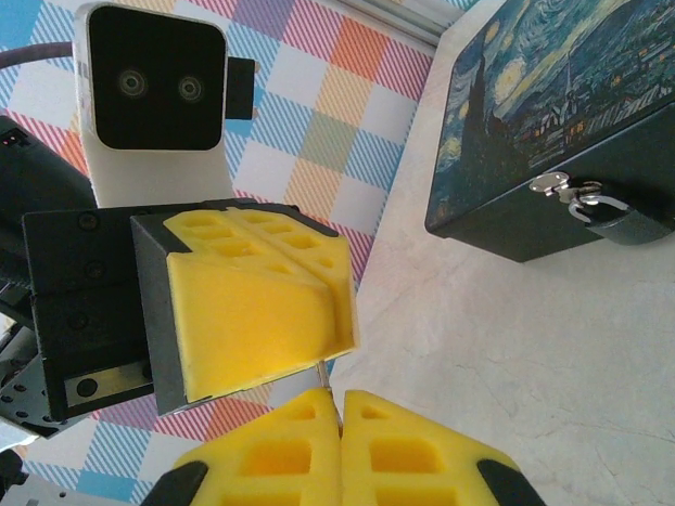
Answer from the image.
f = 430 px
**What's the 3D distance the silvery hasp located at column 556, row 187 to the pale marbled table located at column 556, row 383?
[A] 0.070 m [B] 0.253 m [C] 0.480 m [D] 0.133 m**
[D]

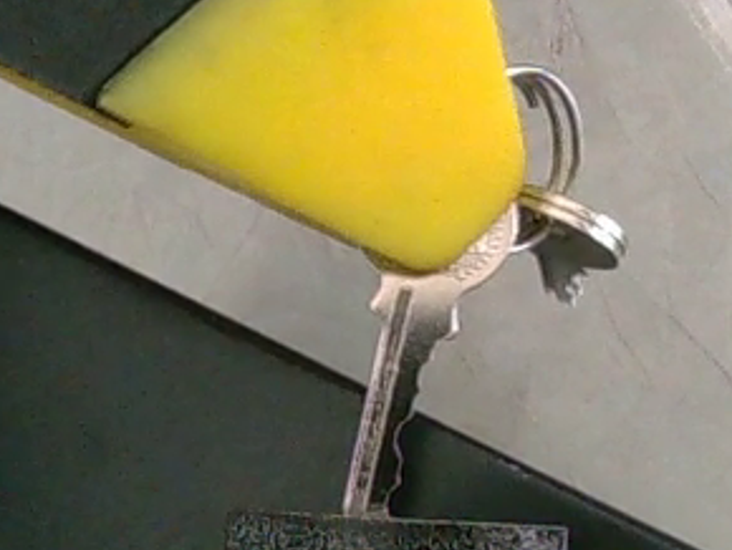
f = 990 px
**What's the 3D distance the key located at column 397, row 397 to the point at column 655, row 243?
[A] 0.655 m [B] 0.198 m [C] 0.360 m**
[B]

